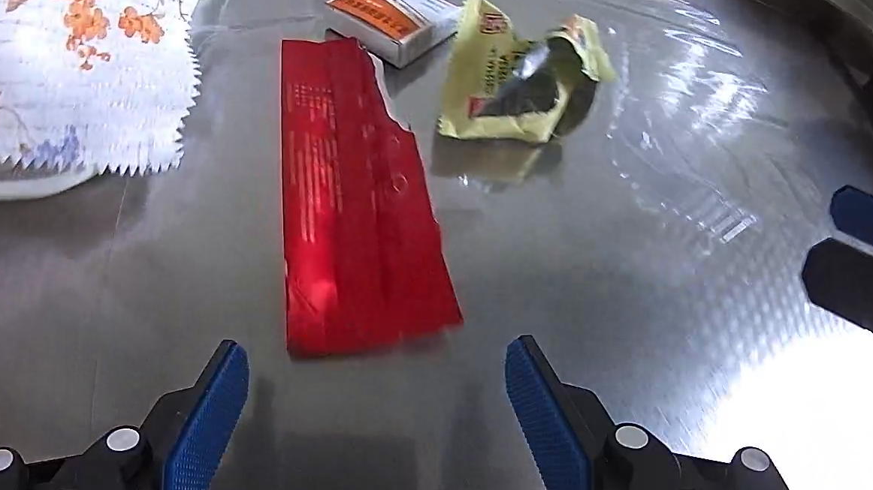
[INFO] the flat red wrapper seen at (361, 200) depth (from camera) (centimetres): 15.7
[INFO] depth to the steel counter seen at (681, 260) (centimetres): 16.7
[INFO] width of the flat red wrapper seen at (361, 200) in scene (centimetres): 5.1
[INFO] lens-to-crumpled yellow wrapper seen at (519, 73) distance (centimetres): 16.4
